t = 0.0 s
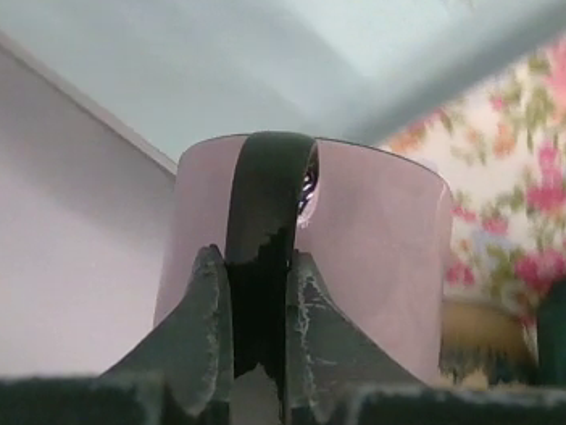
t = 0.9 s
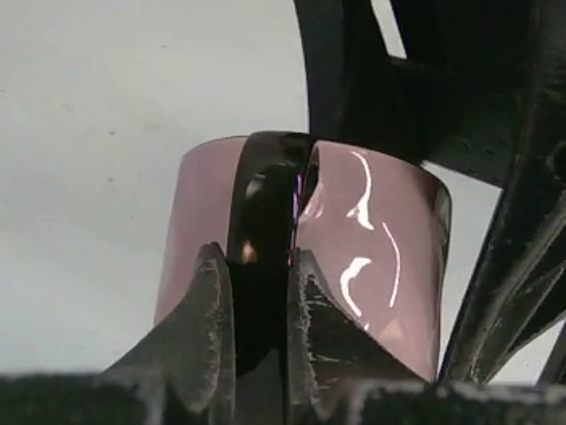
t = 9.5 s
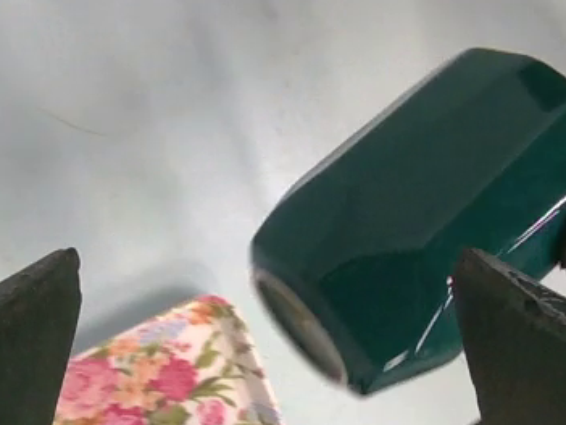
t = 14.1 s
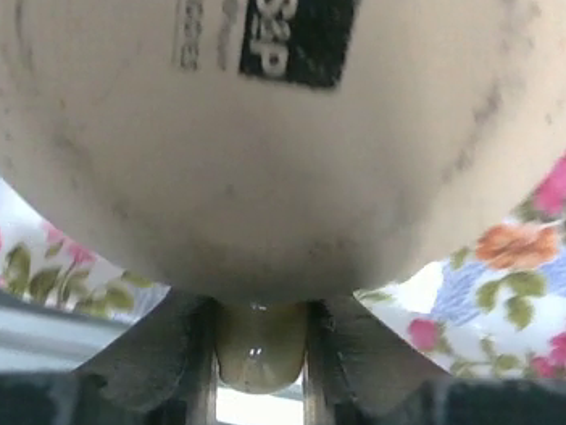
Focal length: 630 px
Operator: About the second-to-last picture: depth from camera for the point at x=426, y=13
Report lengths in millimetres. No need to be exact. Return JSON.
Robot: {"answer_mm": 377}
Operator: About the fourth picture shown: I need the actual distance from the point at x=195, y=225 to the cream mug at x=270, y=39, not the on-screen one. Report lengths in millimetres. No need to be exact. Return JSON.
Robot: {"answer_mm": 25}
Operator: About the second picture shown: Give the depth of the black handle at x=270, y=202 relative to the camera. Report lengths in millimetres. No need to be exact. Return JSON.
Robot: {"answer_mm": 147}
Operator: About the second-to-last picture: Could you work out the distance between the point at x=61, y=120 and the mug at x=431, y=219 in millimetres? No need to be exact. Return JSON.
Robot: {"answer_mm": 197}
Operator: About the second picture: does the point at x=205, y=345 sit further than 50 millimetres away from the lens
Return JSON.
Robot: {"answer": true}
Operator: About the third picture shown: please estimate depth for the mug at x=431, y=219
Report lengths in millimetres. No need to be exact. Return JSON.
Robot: {"answer_mm": 182}
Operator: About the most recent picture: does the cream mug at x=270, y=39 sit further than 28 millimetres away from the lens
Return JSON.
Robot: {"answer": true}
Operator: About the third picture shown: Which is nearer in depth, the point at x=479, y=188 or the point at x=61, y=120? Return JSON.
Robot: {"answer": "point at x=479, y=188"}
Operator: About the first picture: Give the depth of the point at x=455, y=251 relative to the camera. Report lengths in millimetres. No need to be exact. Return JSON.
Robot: {"answer_mm": 322}
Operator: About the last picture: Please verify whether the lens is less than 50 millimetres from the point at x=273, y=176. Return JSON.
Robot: {"answer": false}
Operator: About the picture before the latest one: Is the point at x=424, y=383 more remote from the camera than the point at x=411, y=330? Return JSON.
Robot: {"answer": true}
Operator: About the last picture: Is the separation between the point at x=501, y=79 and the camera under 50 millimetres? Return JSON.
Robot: {"answer": false}
